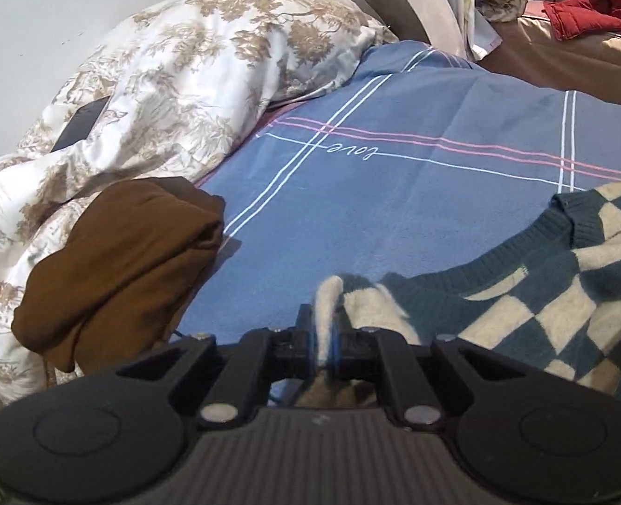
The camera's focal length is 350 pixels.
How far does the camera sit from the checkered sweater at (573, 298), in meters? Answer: About 0.17 m from the camera.
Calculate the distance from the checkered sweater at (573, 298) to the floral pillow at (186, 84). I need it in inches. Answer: The distance is about 19 in.
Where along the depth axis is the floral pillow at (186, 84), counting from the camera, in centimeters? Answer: Close to 41 cm.
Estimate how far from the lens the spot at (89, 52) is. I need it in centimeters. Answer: It's 48 cm away.
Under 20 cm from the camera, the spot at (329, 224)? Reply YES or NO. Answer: NO
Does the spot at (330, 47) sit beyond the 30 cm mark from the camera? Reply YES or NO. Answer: YES
